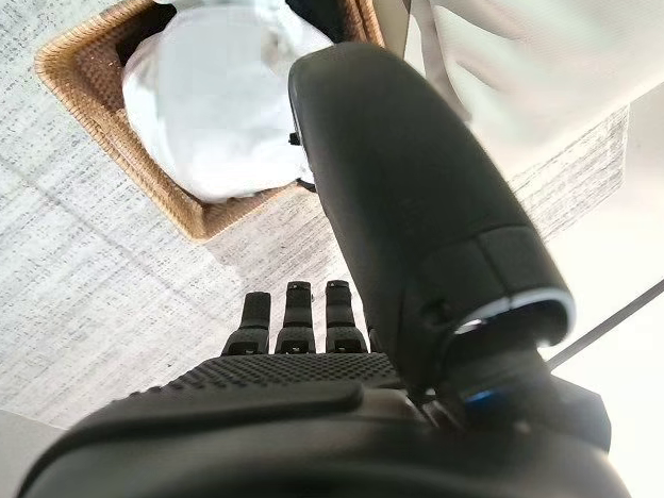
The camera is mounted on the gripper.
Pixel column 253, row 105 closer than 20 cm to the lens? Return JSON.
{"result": false}
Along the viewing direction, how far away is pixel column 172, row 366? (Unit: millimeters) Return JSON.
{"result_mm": 1176}
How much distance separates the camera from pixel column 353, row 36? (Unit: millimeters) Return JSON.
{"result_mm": 557}
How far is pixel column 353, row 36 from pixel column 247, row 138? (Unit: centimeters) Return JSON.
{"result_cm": 27.1}
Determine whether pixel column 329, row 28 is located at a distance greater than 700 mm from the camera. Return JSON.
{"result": false}
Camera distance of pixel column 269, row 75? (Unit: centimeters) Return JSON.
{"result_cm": 44.8}
